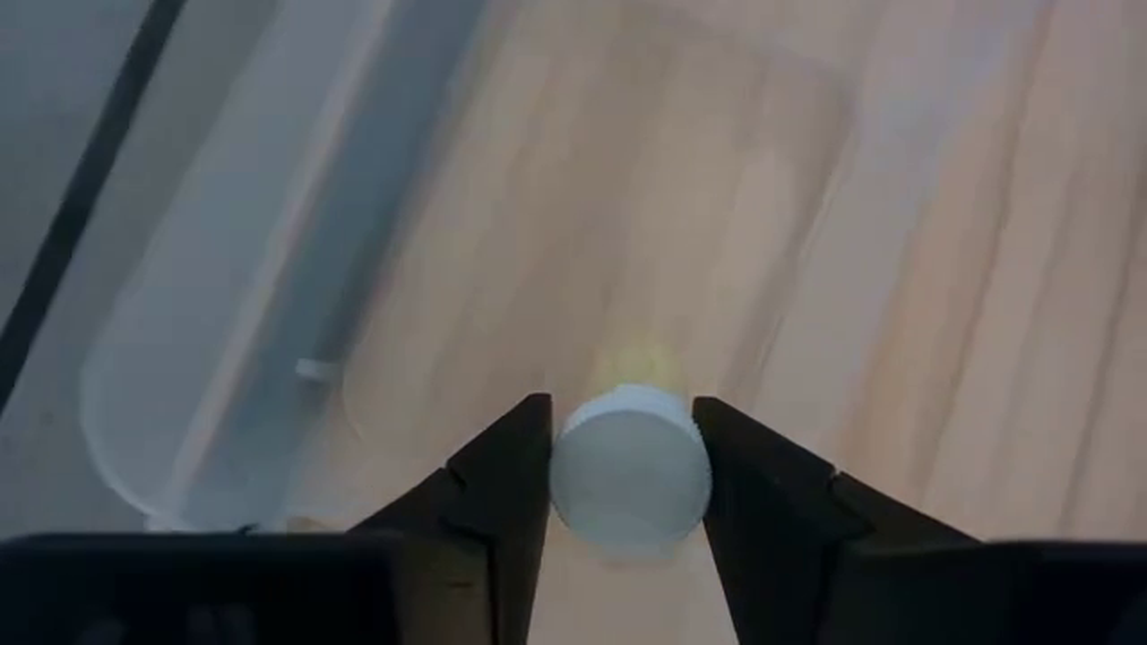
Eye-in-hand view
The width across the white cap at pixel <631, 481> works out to 2.4 cm.
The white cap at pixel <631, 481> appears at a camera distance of 8.7 cm.
